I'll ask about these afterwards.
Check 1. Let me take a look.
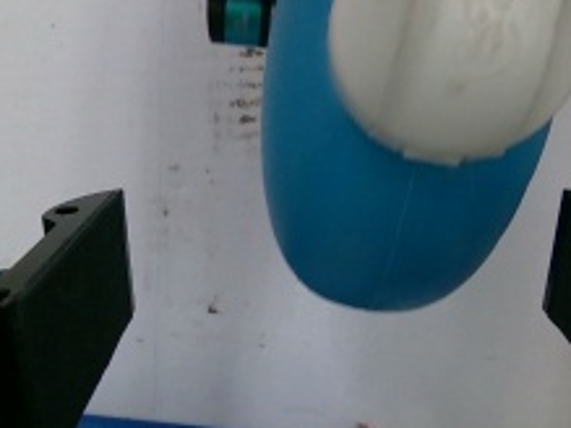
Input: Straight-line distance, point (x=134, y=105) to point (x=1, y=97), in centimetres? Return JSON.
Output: {"answer_cm": 10}
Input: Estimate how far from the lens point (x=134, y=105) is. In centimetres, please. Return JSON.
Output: {"answer_cm": 40}
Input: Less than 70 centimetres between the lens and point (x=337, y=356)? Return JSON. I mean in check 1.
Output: {"answer": true}
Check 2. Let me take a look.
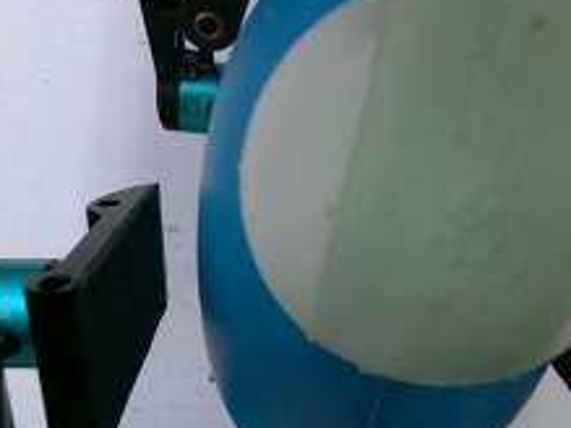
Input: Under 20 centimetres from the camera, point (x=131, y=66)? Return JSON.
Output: {"answer": false}
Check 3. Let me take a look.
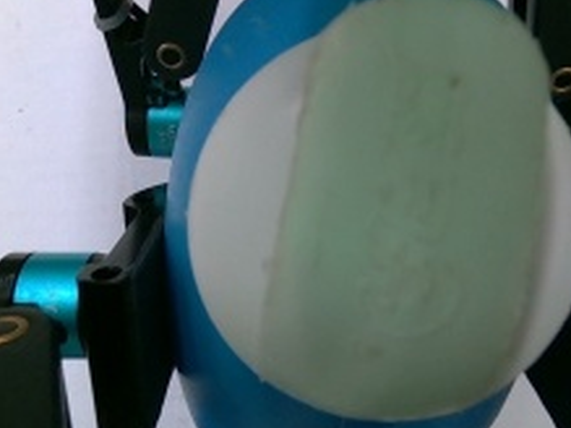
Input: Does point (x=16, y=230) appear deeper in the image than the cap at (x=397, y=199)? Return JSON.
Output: {"answer": true}
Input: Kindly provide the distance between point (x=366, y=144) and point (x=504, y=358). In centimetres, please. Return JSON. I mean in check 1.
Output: {"answer_cm": 36}
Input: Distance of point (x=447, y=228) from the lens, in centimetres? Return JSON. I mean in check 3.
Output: {"answer_cm": 6}
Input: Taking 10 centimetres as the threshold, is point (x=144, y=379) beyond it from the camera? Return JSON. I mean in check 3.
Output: {"answer": false}
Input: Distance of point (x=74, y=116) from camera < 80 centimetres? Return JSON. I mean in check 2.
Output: {"answer": true}
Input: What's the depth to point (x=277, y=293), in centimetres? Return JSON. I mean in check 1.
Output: {"answer_cm": 40}
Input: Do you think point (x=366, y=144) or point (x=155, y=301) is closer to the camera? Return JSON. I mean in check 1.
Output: {"answer": "point (x=366, y=144)"}
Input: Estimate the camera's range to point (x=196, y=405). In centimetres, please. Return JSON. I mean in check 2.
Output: {"answer_cm": 38}
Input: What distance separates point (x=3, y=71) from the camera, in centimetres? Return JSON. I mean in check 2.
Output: {"answer_cm": 38}
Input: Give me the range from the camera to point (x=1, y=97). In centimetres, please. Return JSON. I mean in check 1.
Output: {"answer_cm": 40}
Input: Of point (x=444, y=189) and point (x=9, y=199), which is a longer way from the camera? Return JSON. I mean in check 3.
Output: {"answer": "point (x=9, y=199)"}
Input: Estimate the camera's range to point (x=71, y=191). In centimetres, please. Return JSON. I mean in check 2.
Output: {"answer_cm": 38}
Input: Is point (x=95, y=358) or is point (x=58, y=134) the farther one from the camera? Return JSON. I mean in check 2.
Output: {"answer": "point (x=58, y=134)"}
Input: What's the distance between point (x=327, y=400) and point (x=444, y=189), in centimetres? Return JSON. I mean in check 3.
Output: {"answer_cm": 3}
